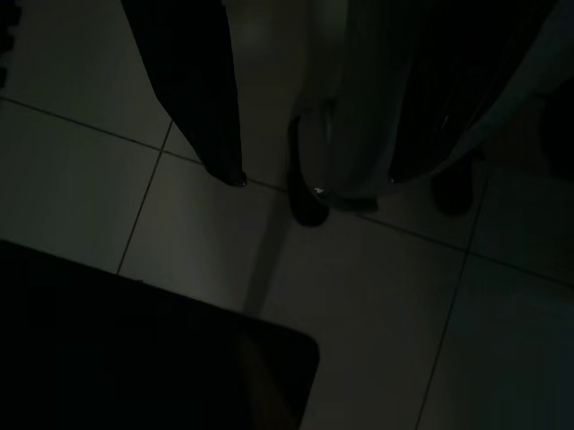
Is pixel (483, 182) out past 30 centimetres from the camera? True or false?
true
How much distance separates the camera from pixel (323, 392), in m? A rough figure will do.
roughly 0.65 metres
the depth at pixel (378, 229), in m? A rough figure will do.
roughly 0.66 metres
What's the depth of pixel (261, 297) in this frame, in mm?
roughly 651 millimetres
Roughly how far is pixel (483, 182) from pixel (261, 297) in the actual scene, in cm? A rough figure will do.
roughly 48 centimetres
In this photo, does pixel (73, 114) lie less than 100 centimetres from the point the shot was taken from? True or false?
true
